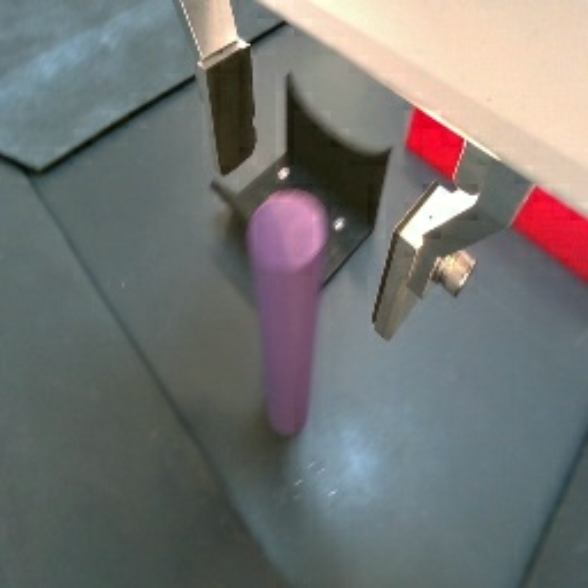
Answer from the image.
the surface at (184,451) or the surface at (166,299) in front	The surface at (184,451).
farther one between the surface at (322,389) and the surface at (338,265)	The surface at (338,265).
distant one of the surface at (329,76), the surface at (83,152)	The surface at (329,76).
